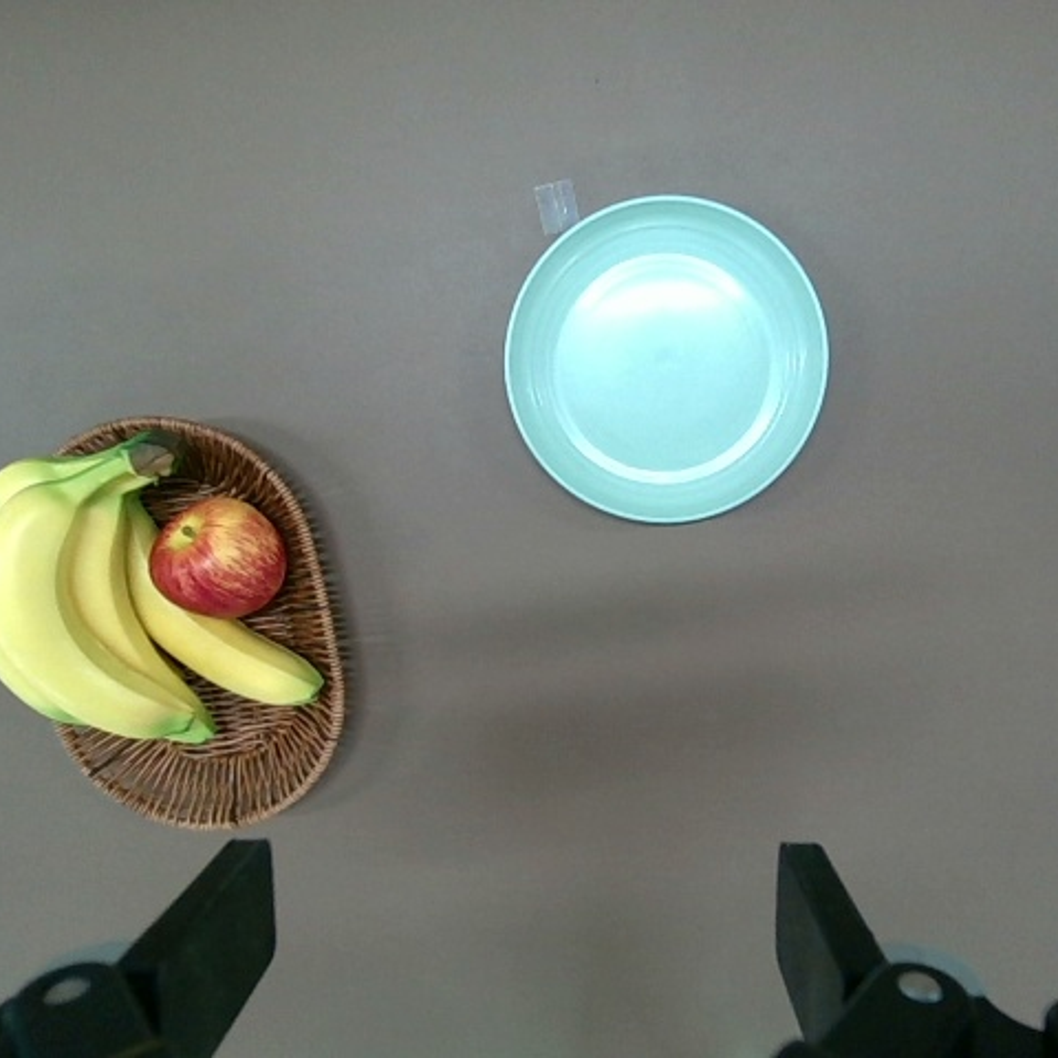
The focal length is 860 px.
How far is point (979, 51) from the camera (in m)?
0.512
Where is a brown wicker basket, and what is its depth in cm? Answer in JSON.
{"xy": [270, 750], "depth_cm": 58.3}
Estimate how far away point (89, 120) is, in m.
0.538
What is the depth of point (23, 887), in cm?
62.5
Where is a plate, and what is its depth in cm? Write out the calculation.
Location: (666, 331)
Edges: (666, 197), (666, 521)
Apparent size = 521 - 197 = 324 px
Actual size ≈ 19.6 cm
Distance from the camera = focal length * actual size / apparent size = 860 * 19.6 / 324 = 52.0 cm
